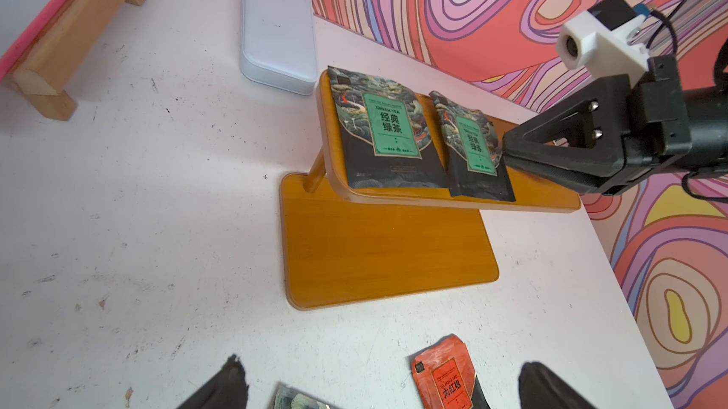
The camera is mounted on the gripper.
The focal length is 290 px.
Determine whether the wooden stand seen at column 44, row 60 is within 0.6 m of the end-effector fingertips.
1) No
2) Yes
2) Yes
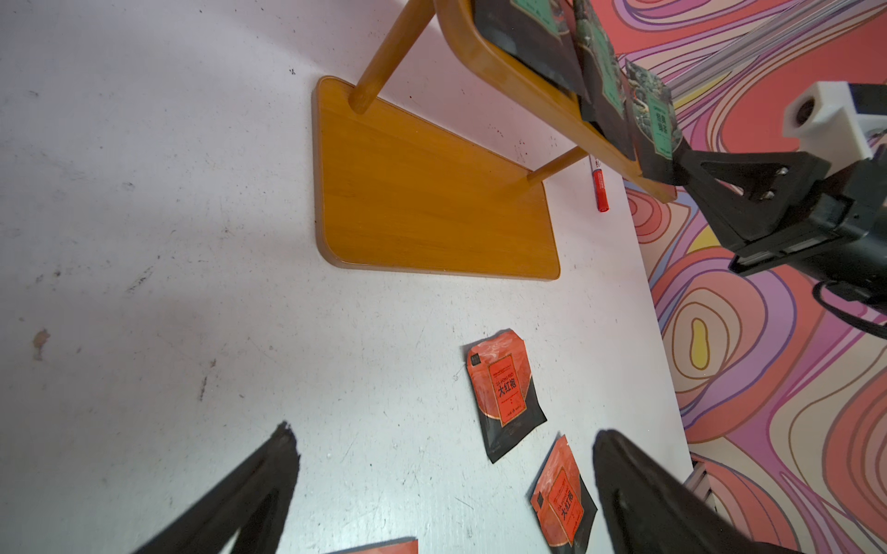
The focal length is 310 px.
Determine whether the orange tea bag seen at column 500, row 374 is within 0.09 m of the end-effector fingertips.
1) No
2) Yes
1) No
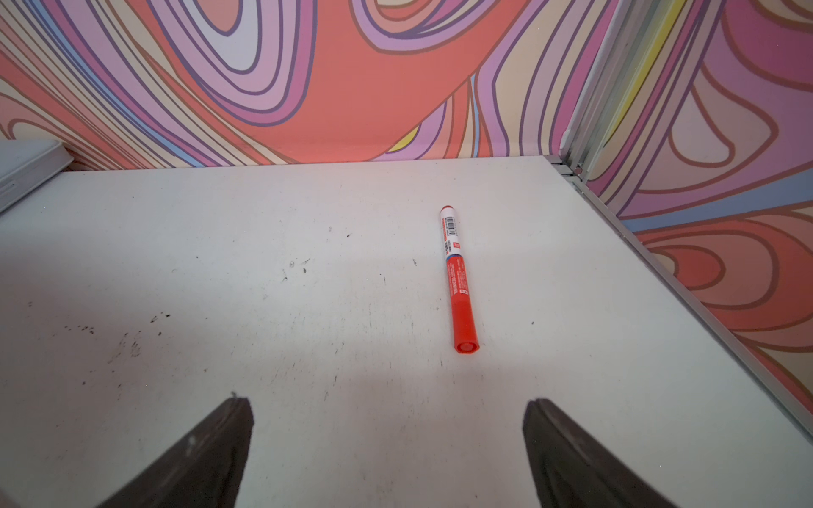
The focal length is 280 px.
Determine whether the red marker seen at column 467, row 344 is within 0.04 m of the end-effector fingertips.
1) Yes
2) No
2) No
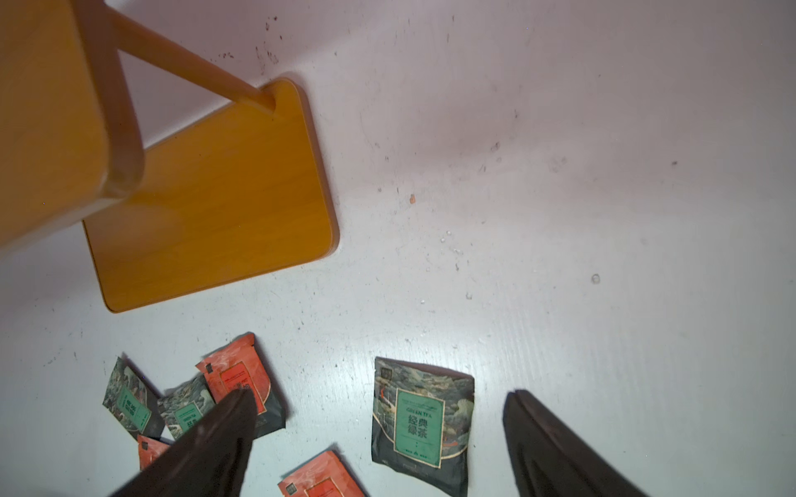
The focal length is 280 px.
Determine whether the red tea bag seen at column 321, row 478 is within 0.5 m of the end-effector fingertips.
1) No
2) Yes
2) Yes
